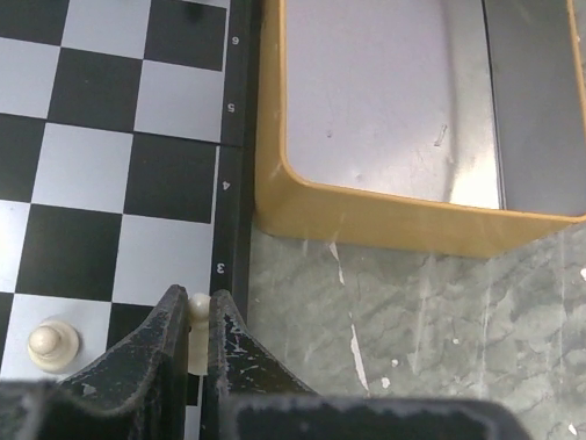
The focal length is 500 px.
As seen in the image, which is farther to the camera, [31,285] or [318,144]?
[318,144]

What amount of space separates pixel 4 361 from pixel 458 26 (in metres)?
0.251

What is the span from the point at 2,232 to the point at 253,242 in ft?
0.302

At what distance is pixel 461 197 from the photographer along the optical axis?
0.231 metres

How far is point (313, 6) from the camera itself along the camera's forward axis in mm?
243

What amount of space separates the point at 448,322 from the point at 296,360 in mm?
67

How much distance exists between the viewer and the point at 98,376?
0.261ft

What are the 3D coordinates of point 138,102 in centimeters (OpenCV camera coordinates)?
(-5.9, -4.5, 18.6)

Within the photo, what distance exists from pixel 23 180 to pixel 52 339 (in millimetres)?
58

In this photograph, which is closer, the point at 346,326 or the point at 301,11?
the point at 346,326

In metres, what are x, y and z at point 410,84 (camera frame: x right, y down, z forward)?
(0.053, -0.062, 0.244)

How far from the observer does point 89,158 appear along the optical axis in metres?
0.174

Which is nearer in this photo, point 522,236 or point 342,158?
point 522,236

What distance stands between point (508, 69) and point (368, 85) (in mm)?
65

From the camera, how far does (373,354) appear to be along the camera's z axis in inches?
7.83

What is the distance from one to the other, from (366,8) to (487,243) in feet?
0.415

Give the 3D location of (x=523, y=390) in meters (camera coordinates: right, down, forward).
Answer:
(0.092, 0.069, 0.213)

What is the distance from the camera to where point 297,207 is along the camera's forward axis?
0.176 meters

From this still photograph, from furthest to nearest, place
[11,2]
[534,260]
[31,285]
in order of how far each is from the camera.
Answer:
[534,260] → [11,2] → [31,285]

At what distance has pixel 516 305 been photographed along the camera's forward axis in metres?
0.225

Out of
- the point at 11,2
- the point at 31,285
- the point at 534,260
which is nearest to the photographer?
the point at 31,285

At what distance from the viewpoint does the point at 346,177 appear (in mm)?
219

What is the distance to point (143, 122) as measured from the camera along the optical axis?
0.605 ft
